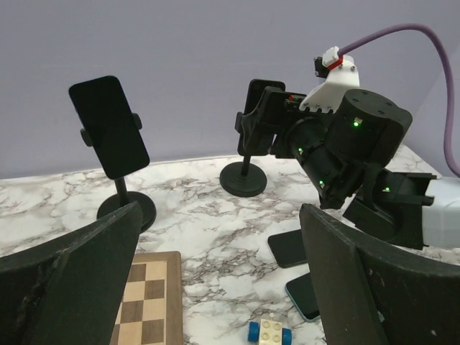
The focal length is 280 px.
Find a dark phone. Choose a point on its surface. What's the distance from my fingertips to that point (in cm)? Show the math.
Where the fingertips would meet: at (219, 211), depth ~ 14.9 cm
Dark phone: at (286, 244), depth ~ 54.1 cm
Forward = object depth - fingertip depth = 54.1 - 14.9 = 39.2 cm
Right of the fingertips ~ 11.1 cm
Down from the fingertips ~ 11.4 cm
Straight-line distance = sqrt(forward**2 + right**2 + down**2) = sqrt(39.2**2 + 11.1**2 + 11.4**2) = 42.3 cm
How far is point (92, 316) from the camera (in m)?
0.098
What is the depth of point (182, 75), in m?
0.586
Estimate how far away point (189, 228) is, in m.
0.556
